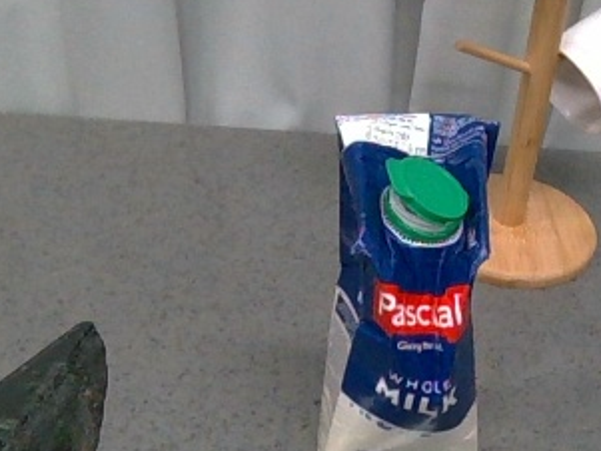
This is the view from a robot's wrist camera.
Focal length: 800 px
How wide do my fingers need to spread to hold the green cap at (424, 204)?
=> about 3.1 cm
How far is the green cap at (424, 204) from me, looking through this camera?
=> about 28.7 cm
